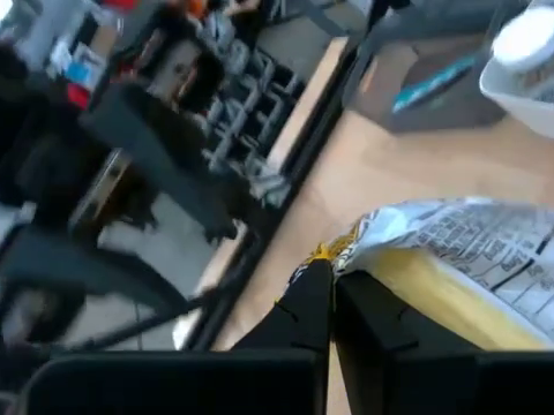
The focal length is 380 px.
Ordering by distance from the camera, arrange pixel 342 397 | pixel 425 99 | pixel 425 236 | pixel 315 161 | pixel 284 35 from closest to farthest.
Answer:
pixel 425 236 → pixel 342 397 → pixel 425 99 → pixel 315 161 → pixel 284 35

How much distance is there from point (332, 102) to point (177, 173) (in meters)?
0.545

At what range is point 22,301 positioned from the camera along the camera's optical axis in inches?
7.12

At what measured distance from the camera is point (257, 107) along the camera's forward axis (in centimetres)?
222.9

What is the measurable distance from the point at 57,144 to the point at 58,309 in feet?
0.287

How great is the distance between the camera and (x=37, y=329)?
0.191m

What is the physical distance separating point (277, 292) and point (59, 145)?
456 millimetres

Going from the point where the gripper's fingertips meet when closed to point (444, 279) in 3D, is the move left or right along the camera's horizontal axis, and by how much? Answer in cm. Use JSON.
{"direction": "right", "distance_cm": 2.8}

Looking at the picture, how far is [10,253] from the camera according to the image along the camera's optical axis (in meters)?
0.157

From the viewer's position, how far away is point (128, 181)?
0.190 metres

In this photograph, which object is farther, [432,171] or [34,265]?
[432,171]

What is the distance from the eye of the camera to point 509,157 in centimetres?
35.9

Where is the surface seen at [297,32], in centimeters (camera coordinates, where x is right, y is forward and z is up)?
(19.1, 345.4, 162.1)

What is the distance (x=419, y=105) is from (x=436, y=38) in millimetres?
99

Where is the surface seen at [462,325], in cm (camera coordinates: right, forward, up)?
(4.4, 8.7, -2.8)

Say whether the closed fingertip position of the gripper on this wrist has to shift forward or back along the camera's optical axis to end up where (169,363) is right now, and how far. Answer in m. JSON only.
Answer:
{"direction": "back", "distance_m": 0.073}

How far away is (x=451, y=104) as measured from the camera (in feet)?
1.264

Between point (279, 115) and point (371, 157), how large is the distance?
182.0cm

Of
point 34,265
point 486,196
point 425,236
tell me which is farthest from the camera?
point 486,196

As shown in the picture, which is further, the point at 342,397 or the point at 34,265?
the point at 342,397

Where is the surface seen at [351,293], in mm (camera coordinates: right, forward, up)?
(16, 81, -19)

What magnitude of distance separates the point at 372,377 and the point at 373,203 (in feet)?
1.446

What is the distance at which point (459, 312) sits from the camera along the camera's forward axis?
88 mm

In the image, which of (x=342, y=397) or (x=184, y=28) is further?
(x=342, y=397)

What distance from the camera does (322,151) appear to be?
0.646 meters

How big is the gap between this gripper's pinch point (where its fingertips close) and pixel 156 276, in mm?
83

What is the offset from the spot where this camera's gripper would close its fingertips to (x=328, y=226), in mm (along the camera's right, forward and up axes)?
(61, 440, -9)
